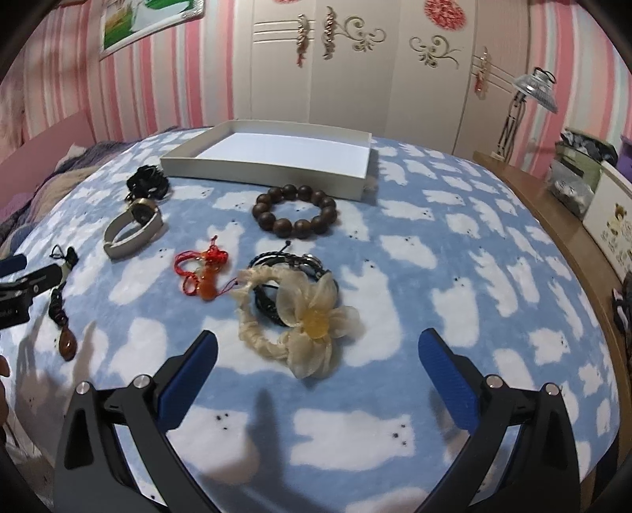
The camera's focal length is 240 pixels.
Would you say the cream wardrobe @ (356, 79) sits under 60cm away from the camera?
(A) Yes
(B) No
(B) No
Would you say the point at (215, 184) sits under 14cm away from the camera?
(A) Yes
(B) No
(B) No
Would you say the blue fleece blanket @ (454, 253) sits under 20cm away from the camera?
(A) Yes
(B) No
(B) No
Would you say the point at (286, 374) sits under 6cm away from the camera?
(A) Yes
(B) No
(B) No
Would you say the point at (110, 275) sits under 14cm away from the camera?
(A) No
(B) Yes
(A) No
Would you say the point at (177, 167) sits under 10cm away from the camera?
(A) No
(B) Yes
(A) No
